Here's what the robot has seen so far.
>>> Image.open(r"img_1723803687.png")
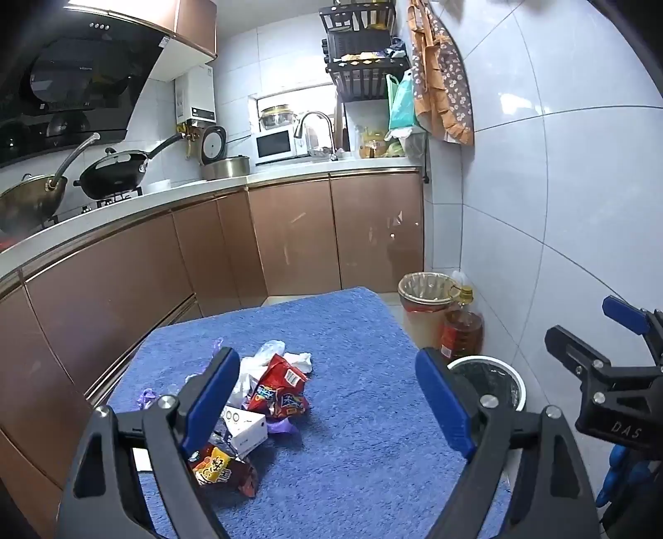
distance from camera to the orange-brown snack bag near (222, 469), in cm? 17.5 cm
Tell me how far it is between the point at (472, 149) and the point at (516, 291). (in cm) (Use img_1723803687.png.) 55.0 cm
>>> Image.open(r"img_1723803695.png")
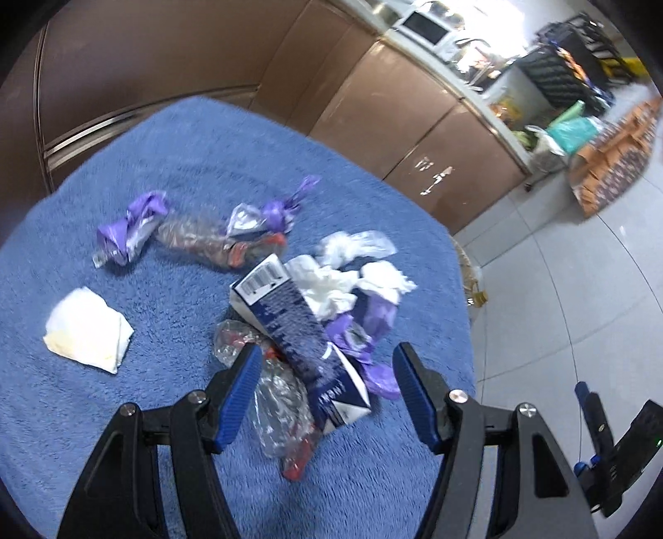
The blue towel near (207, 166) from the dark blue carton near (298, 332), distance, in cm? 22.5 cm
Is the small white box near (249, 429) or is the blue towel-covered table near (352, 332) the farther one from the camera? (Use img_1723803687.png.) the blue towel-covered table
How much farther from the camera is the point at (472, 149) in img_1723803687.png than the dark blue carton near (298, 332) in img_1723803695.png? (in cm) 58.0 cm
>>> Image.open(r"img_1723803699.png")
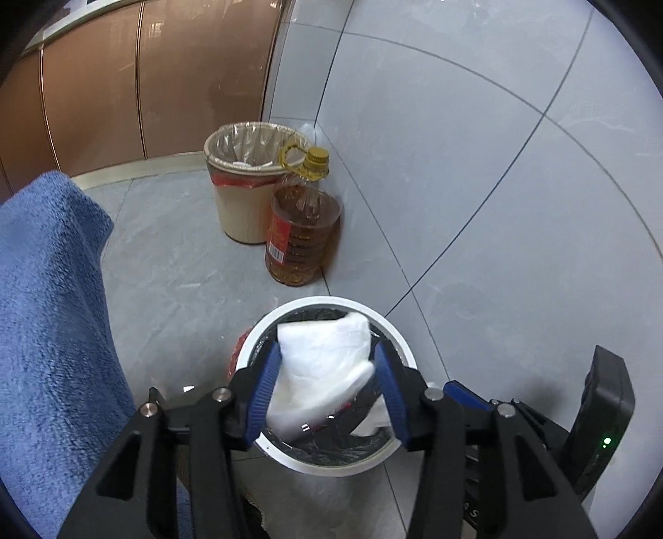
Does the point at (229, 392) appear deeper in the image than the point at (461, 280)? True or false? false
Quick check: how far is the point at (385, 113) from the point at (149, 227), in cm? 74.2 cm
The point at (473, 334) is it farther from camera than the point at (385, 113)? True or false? false
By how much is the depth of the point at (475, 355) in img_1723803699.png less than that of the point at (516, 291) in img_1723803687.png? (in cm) 31.5 cm
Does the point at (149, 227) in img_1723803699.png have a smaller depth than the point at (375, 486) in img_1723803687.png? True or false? false
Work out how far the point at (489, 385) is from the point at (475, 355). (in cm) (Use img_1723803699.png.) 4.3 cm
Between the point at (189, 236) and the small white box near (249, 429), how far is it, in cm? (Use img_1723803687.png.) 79.6 cm
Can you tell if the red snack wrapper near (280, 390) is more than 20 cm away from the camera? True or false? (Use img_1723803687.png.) true
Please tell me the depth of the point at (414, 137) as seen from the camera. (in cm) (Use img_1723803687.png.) 89.1 cm
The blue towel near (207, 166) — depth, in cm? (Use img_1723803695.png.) 25.6 cm
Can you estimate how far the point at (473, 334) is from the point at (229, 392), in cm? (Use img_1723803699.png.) 27.9 cm
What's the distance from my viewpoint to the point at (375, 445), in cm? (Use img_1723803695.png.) 19.8 cm
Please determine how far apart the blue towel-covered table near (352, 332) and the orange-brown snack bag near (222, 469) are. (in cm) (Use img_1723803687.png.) 34.1 cm
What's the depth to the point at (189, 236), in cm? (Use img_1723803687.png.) 82.5 cm
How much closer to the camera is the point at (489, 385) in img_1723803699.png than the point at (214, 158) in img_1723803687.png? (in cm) 134.9 cm
